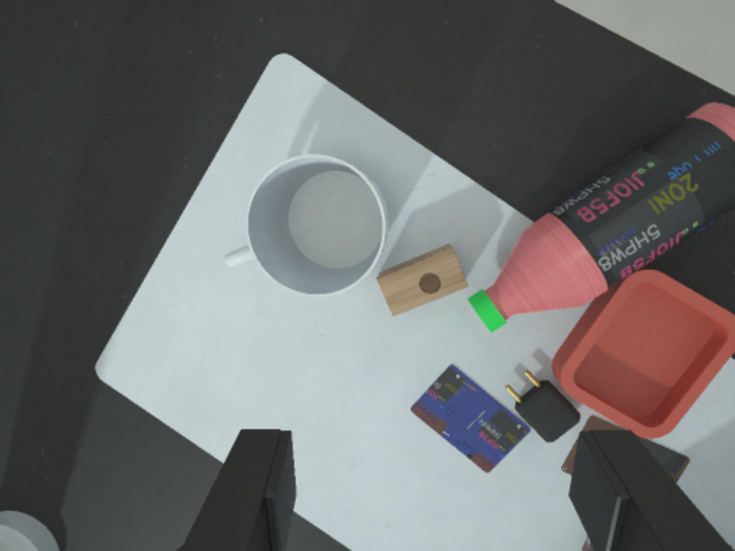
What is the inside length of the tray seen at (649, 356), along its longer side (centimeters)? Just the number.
9
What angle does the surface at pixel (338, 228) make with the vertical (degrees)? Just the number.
90
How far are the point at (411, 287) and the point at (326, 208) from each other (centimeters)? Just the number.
9
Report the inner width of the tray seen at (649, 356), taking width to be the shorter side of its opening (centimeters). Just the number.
8
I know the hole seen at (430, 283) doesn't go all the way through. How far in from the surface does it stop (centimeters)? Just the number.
1
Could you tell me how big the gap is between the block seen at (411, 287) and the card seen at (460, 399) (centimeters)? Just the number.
6
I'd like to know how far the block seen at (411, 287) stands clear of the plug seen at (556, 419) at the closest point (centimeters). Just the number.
8
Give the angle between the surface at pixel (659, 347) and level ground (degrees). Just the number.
0
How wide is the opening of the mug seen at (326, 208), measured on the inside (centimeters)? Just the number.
9
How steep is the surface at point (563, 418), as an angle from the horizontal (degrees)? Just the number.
2
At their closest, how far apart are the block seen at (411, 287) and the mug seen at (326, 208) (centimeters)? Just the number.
1
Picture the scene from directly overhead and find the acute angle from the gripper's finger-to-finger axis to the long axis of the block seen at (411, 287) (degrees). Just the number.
23
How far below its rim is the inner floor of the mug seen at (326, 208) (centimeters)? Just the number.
8
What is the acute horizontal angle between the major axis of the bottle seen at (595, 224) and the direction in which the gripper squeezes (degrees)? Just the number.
36
